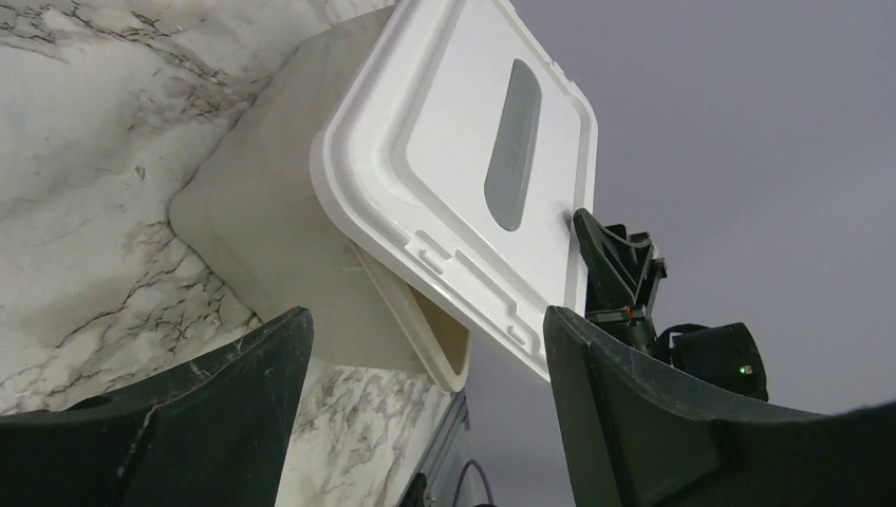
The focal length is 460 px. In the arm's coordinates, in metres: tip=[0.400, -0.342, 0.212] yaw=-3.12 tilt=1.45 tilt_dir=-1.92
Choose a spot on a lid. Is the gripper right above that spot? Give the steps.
Lid: at (455, 148)
Going straight down, the gripper lands at: (29, 342)
Error right in the image ≈ 0.072 m
Error up in the image ≈ 0.106 m
Image right, in the arm's axes = (cos(yaw), sin(yaw)) = (cos(-3.12), sin(-3.12)) = (-1.000, -0.022)
Image up, in the arm's axes = (-sin(yaw), cos(yaw)) = (0.022, -1.000)
Move = error right · image right + error up · image up = 0.072 · (-1.000, -0.022) + 0.106 · (0.022, -1.000) = (-0.070, -0.108) m
Goal = tip + move = (0.400, -0.342) + (-0.070, -0.108) = (0.330, -0.450) m
Distance to move = √((-0.070)² + (-0.108)²) = 0.129 m
Lined up (within 0.02 m)? 0.129 ≥ 0.02, so no
